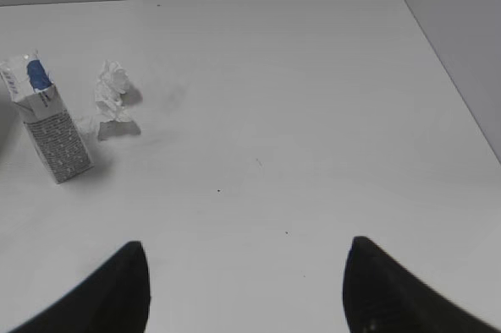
The carton at (56, 135): left or right of the hand?
Answer: Hmm, left.
Estimate depth: the carton at (56, 135).
Answer: It's 372 millimetres away.
